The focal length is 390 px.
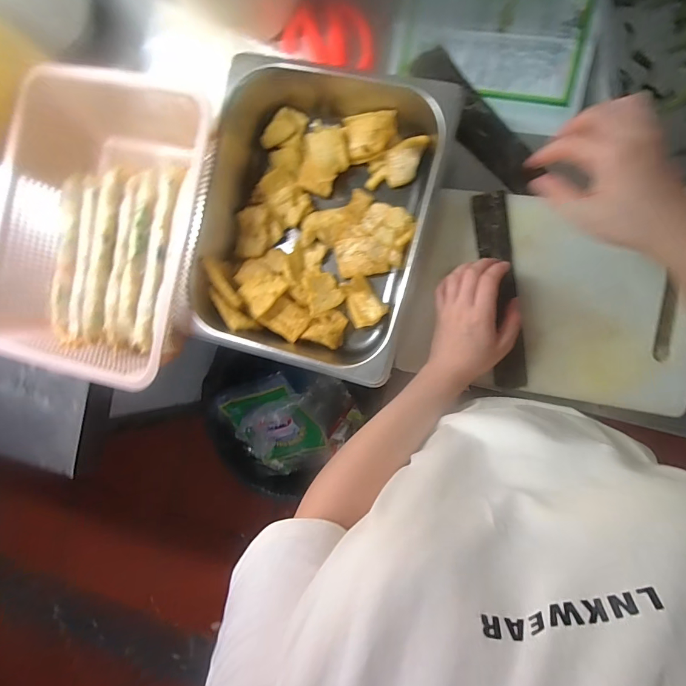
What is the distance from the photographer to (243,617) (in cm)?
26.1

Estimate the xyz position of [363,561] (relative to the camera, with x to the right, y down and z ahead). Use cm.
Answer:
(1.2, 12.2, 20.9)

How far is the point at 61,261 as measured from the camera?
20.82 inches

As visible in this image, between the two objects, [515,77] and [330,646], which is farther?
[515,77]

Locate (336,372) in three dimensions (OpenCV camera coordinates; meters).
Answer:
(-0.005, 0.034, 0.421)

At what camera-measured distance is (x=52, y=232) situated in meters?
0.552

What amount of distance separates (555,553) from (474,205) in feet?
1.198

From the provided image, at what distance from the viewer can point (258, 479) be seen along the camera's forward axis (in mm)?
900

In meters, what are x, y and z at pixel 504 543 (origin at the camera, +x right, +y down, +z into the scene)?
(0.091, 0.112, 0.203)

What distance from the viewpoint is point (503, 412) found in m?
0.351

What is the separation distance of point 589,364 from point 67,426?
0.718m

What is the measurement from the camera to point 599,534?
7.39 inches

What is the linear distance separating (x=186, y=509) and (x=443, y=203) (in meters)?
1.710

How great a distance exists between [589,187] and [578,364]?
0.634 feet

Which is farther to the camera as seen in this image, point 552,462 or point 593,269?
point 593,269

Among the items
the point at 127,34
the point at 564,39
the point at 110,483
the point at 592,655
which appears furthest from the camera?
the point at 110,483

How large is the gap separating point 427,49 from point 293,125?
179mm

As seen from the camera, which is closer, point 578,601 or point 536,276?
point 578,601

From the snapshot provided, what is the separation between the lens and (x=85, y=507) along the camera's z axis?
1531mm

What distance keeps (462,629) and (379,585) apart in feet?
0.143

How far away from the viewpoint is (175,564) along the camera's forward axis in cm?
163.8

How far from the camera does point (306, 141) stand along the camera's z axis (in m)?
0.486

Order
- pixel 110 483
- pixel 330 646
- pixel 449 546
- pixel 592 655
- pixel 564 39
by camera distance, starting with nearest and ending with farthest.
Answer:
pixel 592 655 → pixel 330 646 → pixel 449 546 → pixel 564 39 → pixel 110 483
